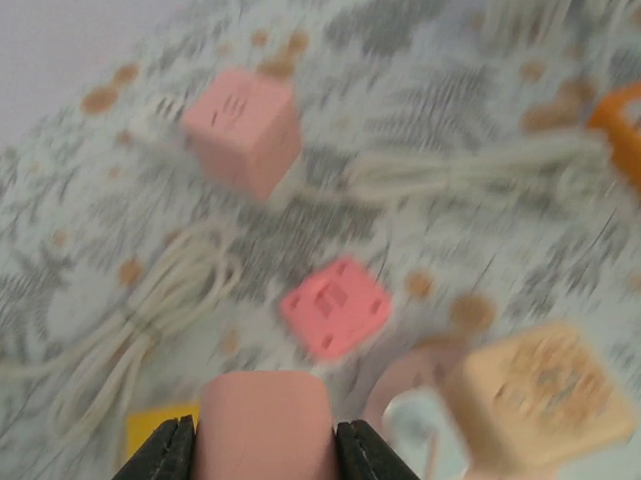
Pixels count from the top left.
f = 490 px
Question: Is the pink plug near (238, 123)'s width bigger than 20 centimetres?
Answer: No

